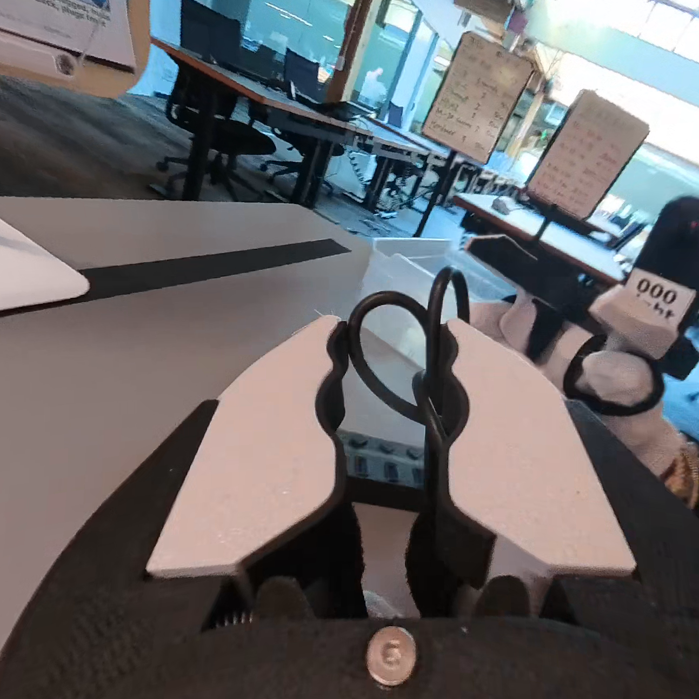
Guess how far the grey hub at 382,460 is from the lens. Reply in plain English.

The depth is 30.8 cm.

Find the depth of pixel 146,280. Reply in plain English.

43.8 cm, roughly.

What's the additional depth of pixel 372,611 compared with pixel 631,523? Reply in plain English.

Roughly 16.7 cm farther from the camera.

What's the camera's distance to pixel 496,355? Reply in plain English.

Around 10.4 cm.

